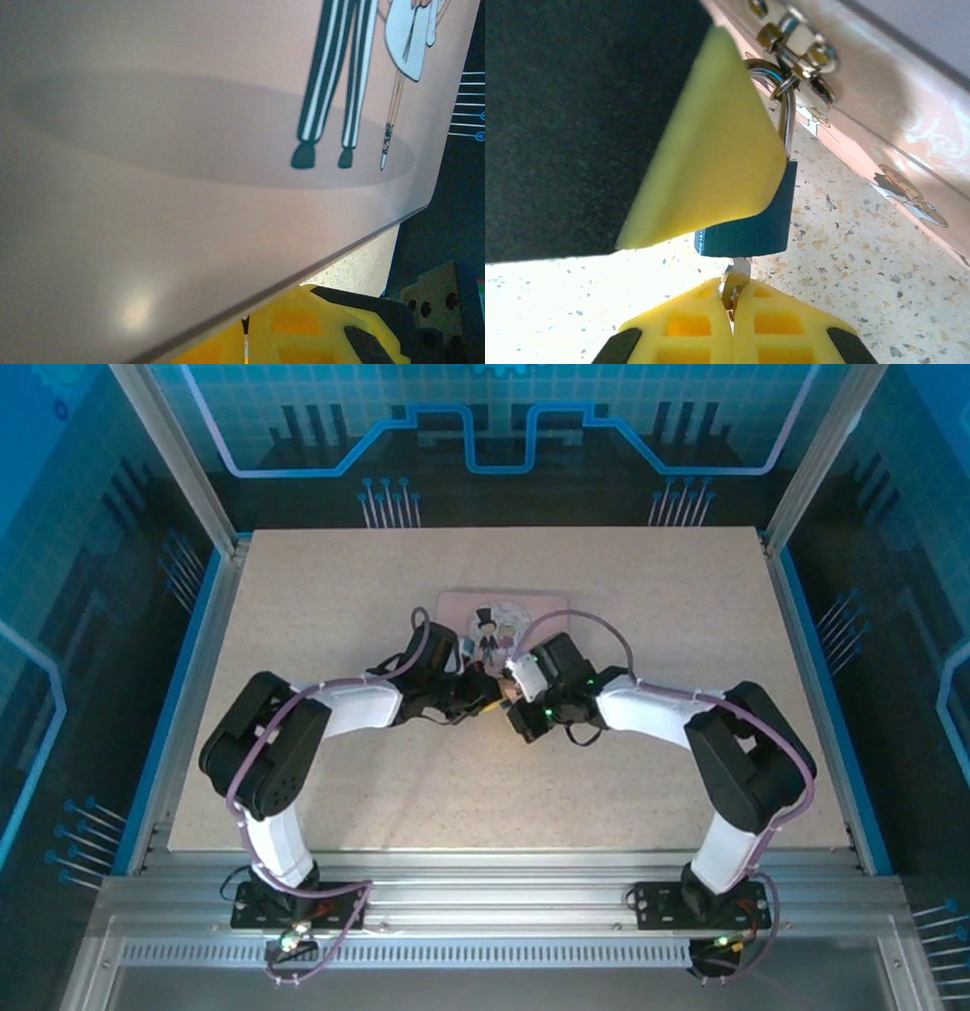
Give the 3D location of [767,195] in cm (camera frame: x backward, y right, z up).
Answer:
(-6.9, 0.9, -0.2)

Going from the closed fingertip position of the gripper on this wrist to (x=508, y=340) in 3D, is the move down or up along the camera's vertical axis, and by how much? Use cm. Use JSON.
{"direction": "down", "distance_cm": 4.7}

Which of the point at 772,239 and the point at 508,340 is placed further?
the point at 508,340

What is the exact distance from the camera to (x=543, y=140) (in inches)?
1.24

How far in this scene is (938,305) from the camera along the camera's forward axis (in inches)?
4.23

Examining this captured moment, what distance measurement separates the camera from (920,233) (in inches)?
4.37

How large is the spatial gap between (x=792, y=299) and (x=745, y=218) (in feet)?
0.08

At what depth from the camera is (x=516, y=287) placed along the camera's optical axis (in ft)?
0.51

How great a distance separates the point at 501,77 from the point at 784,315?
70 millimetres

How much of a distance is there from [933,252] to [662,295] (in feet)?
0.37

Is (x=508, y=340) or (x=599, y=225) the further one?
(x=508, y=340)

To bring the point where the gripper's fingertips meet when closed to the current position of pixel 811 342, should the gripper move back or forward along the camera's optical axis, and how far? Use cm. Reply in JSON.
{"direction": "back", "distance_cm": 3.5}

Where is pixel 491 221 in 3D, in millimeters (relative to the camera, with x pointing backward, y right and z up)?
(-31, -25, -4)

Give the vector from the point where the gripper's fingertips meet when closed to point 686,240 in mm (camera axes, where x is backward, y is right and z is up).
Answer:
(-42, -21, 9)

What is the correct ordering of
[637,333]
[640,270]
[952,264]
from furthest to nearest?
[640,270] → [952,264] → [637,333]

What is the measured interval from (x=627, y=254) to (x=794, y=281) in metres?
0.08

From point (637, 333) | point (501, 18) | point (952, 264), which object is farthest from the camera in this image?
point (952, 264)

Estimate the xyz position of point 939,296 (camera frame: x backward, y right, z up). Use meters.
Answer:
(-0.108, 0.077, -0.041)

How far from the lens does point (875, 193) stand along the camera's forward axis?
117mm

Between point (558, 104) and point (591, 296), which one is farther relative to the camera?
point (591, 296)

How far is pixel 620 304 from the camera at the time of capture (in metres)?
0.14

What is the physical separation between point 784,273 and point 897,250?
0.04 m

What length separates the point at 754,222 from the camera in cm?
7.4

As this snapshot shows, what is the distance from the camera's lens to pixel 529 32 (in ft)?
0.09

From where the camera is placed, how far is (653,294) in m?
0.14

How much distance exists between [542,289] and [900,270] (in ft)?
0.55

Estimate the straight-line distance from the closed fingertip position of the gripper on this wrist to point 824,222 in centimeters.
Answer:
5.0
